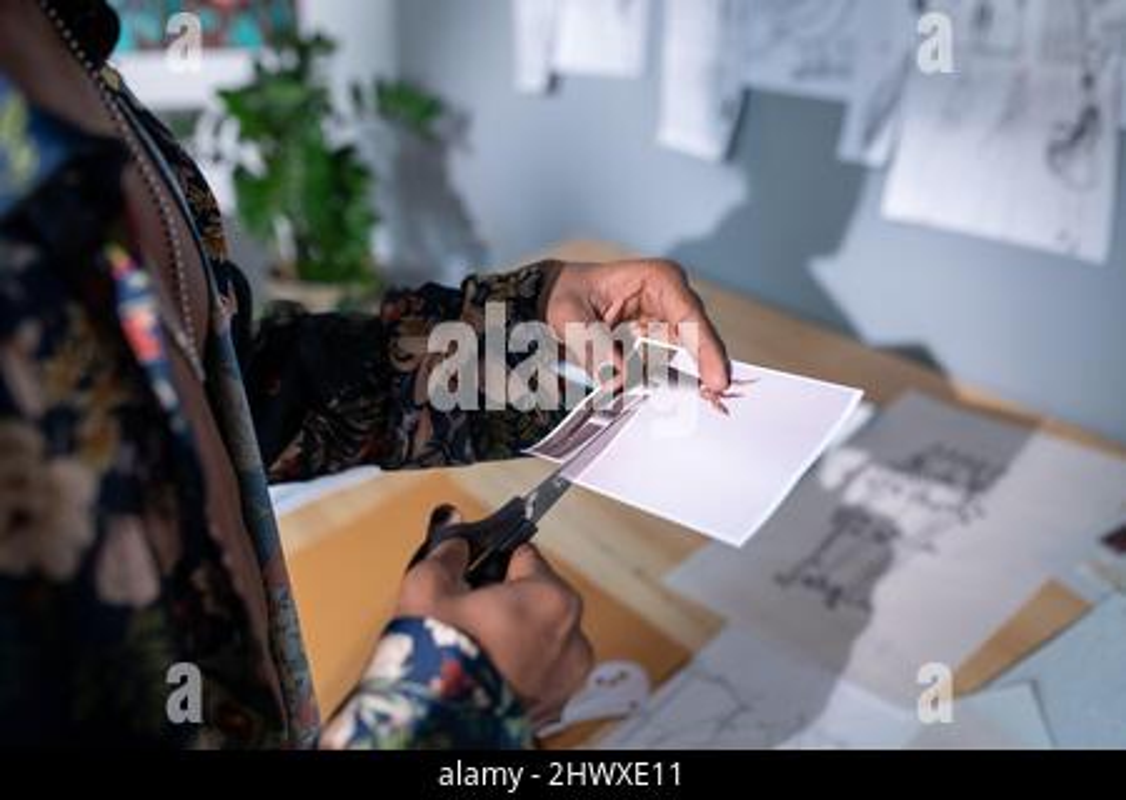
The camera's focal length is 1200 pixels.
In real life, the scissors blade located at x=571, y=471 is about 0.087 meters long.
